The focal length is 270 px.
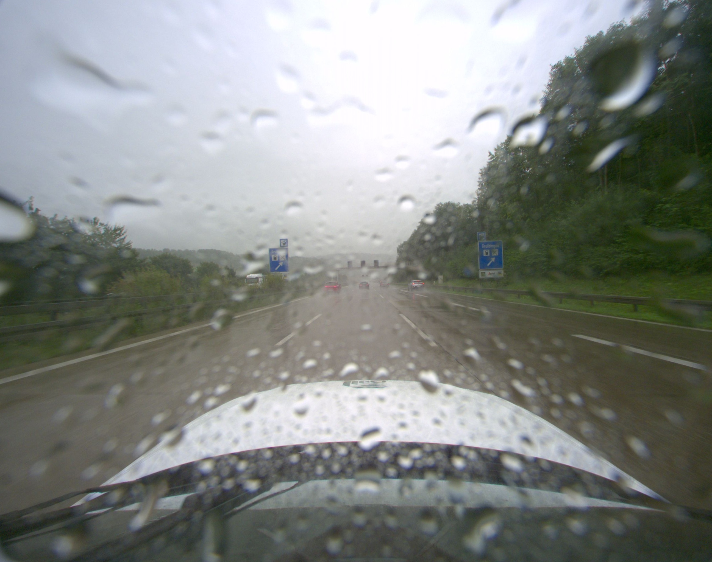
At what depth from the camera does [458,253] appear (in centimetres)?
2750

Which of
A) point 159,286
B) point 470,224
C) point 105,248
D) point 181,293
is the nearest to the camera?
point 159,286

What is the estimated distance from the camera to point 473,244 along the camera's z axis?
25.7 metres

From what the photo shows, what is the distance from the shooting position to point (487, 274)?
26505mm

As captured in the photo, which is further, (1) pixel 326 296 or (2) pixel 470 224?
(1) pixel 326 296

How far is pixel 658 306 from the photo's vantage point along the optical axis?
11.6 meters

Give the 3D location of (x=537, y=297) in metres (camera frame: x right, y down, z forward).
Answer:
(12.77, 1.32, 19.25)

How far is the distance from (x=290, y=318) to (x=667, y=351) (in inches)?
1019

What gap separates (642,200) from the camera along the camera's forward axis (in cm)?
1555

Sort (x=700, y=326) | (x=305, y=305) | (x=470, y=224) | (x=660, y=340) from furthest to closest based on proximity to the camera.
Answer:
1. (x=305, y=305)
2. (x=470, y=224)
3. (x=700, y=326)
4. (x=660, y=340)

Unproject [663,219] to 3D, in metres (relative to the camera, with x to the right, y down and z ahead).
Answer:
(15.03, -2.93, 13.24)

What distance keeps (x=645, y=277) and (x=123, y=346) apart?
2268cm

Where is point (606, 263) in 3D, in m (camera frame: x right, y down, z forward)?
(14.46, -0.95, 15.70)

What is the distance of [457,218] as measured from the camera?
2696 centimetres

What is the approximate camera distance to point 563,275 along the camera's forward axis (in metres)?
20.4

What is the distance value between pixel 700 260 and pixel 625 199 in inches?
213

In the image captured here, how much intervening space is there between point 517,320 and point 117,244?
48084 mm

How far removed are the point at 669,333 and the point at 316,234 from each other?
25144mm

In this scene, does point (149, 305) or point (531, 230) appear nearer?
point (149, 305)

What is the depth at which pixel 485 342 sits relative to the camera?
21.1 ft

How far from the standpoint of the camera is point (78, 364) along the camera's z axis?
212 inches

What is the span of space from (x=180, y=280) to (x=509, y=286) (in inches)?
1043

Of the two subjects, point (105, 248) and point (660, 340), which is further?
point (105, 248)
